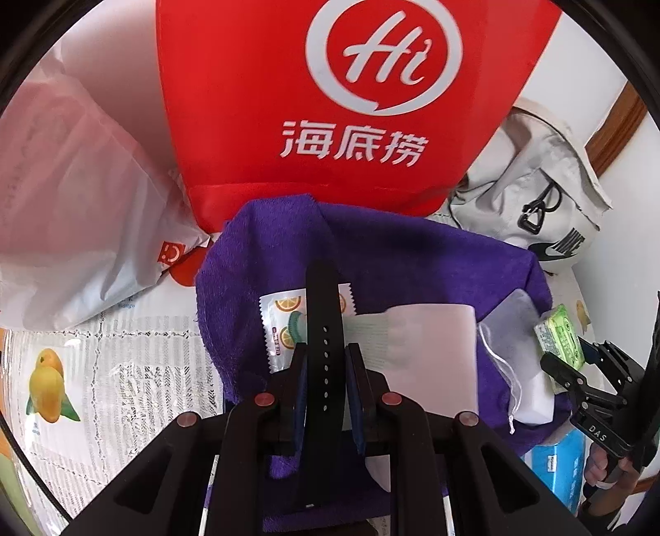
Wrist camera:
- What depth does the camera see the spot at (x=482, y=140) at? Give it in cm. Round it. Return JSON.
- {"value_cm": 14}
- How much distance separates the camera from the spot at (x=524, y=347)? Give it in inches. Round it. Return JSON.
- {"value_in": 7}
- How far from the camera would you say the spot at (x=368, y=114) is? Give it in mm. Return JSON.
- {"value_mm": 119}
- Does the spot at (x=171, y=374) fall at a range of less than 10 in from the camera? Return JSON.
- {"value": true}
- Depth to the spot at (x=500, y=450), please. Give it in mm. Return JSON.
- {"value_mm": 49}
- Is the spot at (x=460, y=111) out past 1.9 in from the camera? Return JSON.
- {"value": true}
